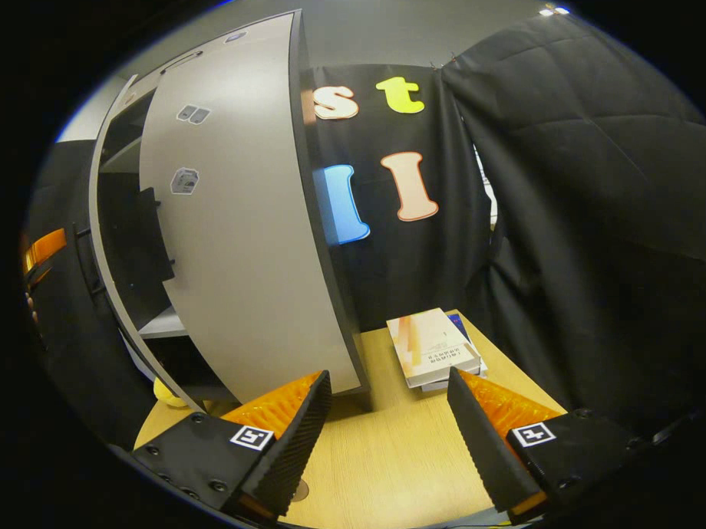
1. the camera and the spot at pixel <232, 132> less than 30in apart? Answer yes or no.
Yes
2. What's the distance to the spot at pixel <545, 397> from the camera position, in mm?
Looks like 331mm.
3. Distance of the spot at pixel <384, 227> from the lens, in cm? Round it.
Depth: 86cm.
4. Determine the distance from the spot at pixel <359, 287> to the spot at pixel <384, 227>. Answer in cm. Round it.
27cm or so.
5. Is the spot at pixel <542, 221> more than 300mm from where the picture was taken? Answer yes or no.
Yes
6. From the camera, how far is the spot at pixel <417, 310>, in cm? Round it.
Estimated at 97cm.
